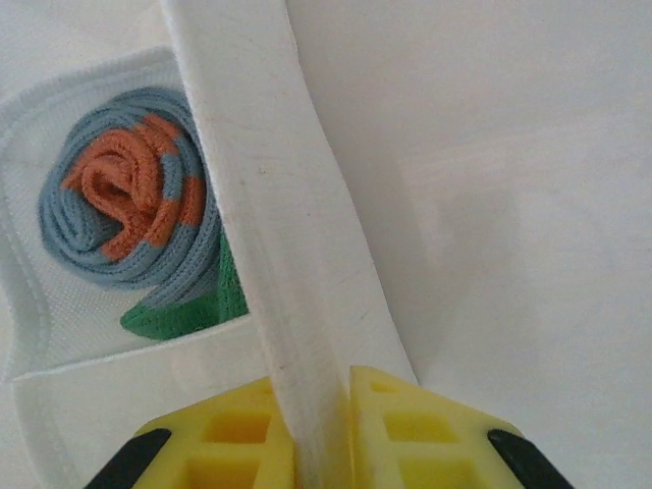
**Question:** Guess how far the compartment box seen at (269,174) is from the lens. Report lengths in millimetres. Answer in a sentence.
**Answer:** In camera coordinates, the compartment box seen at (269,174) has a depth of 74 millimetres.

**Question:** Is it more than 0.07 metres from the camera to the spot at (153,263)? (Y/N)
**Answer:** Y.

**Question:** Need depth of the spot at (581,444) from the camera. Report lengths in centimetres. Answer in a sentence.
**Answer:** Along the camera's viewing axis, the spot at (581,444) is 14 centimetres out.

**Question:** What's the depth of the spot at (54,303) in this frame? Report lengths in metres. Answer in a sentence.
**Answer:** The spot at (54,303) appears at a camera distance of 0.11 metres.

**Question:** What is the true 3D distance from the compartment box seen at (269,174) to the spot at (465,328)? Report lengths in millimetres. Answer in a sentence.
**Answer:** Measured in 3D, the distance from the compartment box seen at (269,174) to the spot at (465,328) is 114 millimetres.

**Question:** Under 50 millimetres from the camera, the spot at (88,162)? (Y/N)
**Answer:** N.

